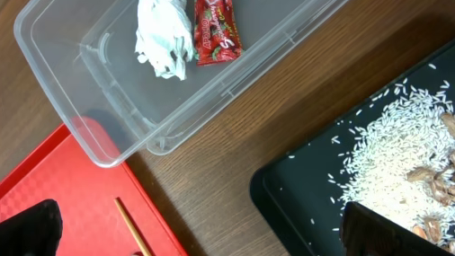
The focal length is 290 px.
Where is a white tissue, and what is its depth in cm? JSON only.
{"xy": [164, 24], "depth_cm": 31.8}
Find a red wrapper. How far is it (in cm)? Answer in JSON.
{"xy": [218, 42], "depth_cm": 31.1}
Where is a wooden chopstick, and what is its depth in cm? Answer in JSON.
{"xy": [142, 244], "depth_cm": 35.3}
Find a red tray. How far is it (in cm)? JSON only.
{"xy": [56, 175], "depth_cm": 39.5}
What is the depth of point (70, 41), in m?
0.35
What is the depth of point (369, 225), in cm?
8.0
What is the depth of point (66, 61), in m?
0.32
